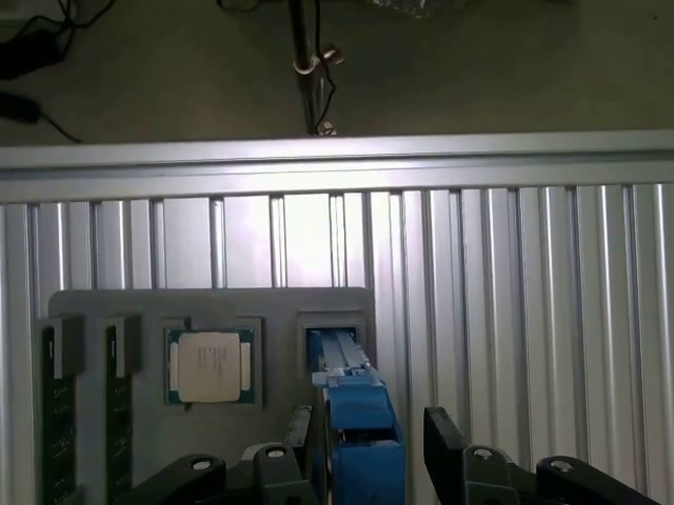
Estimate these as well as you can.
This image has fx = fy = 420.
<question>Measure how far the spot at x=414, y=430 and the tray located at x=106, y=307 are from each other. No need to be exact. Say it as you would aloud. Don't guess: give 'not visible' if it isn't shown.</question>
<answer>Eight inches.</answer>
